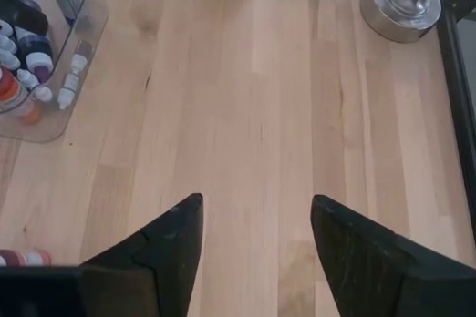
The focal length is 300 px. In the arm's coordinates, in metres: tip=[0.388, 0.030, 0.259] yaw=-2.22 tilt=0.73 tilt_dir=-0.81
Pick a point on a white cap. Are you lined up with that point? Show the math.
White cap: pixel (6, 45)
Going straight down, the gripper lands at: (208, 254)
Offset right in the picture ≈ -0.252 m
Offset up in the picture ≈ 0.233 m
Picture right, in the arm's axes = (cos(yaw), sin(yaw)) = (cos(-2.22), sin(-2.22)) = (-0.605, -0.797)
Picture up, in the arm's axes = (-sin(yaw), cos(yaw)) = (0.797, -0.605)
Move = offset right × picture right + offset up × picture up = -0.252 × (-0.605, -0.797) + 0.233 × (0.797, -0.605) = (0.338, 0.060) m
Goal = tip + move = (0.388, 0.030) + (0.338, 0.060) = (0.726, 0.090) m
Length of the move = √(0.338² + 0.060²) = 0.343 m
Lined up (within 0.02 m)? 0.343 ≥ 0.02, so no
